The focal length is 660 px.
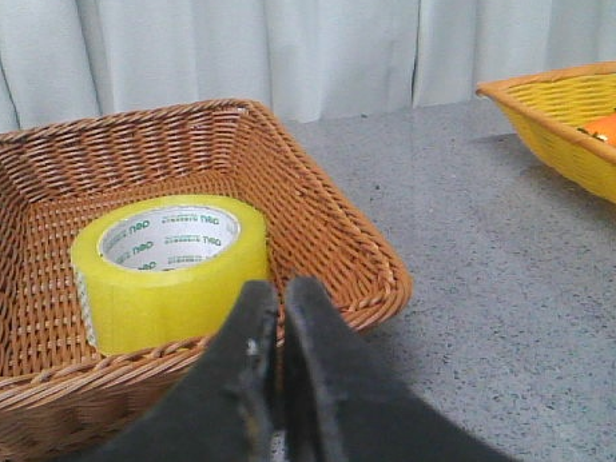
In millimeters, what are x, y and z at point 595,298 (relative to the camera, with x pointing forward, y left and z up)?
(423, -176, -40)

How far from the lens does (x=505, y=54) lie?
77.3cm

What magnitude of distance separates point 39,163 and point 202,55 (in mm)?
212

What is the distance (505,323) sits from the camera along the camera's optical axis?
0.404 m

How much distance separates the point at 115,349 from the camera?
0.349m

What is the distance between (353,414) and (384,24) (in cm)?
65.4

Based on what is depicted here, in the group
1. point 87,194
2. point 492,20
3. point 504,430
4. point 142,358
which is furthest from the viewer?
point 492,20

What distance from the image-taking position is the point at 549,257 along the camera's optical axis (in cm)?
46.5

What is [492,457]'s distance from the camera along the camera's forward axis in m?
0.064

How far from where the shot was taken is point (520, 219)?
20.13 inches

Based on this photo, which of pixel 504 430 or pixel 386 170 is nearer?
pixel 504 430

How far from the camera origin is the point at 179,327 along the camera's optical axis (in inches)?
13.13

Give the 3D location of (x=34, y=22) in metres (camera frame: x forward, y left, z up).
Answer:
(0.603, 0.260, 0.198)

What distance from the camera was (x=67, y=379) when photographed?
270 mm

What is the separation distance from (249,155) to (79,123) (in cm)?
14.8

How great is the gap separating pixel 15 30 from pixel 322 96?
31.9cm

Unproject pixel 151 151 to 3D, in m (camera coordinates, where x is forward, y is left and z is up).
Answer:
(0.566, 0.137, 0.069)

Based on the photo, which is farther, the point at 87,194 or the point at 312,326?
the point at 87,194

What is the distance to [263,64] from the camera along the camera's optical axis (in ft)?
2.267

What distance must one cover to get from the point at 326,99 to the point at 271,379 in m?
0.650

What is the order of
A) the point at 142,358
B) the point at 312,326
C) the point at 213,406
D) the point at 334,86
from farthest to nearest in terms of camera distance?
the point at 334,86 → the point at 142,358 → the point at 312,326 → the point at 213,406

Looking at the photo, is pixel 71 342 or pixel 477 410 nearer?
pixel 477 410

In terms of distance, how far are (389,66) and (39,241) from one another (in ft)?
1.341
